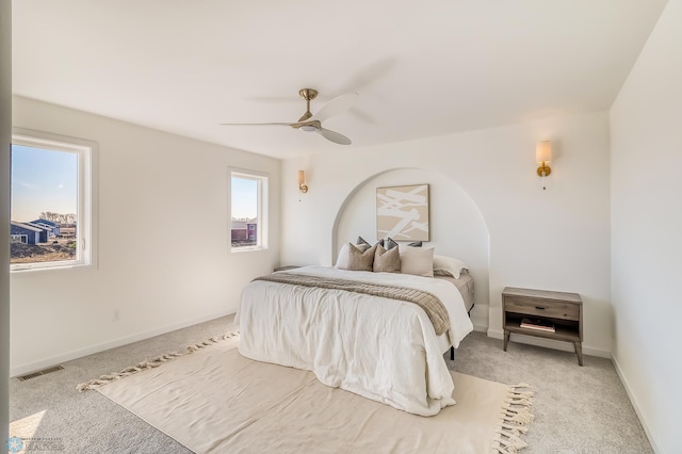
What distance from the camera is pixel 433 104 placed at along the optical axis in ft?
9.93

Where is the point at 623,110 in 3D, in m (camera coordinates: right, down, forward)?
(2.30, -0.95, 2.61)

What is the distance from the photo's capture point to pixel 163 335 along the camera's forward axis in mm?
3787

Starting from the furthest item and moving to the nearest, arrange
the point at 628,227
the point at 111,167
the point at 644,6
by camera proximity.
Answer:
the point at 111,167, the point at 628,227, the point at 644,6

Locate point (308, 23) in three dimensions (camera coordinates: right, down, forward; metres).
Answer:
(-0.19, -1.17, 1.85)

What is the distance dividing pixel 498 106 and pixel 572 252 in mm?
1700

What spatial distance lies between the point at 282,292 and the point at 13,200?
2.60 m

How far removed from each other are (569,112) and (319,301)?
3.11 meters

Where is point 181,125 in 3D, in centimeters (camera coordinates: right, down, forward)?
(-179, -115, 361)

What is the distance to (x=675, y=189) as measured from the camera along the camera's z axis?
1.63 m

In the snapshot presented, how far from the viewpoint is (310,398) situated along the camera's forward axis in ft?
7.86

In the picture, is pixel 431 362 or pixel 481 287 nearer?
pixel 431 362

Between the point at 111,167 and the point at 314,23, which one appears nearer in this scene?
the point at 314,23

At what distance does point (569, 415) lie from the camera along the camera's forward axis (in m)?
2.21

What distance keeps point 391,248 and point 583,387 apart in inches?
85.1

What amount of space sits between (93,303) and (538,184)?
191 inches

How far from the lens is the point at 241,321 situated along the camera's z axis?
3.16m

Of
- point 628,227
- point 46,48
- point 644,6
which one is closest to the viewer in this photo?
point 644,6

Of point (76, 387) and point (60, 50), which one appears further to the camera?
point (76, 387)

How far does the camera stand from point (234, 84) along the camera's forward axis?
259 centimetres

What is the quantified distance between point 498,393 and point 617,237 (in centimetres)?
182

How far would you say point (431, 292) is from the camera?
2.69m

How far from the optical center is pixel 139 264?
3656mm
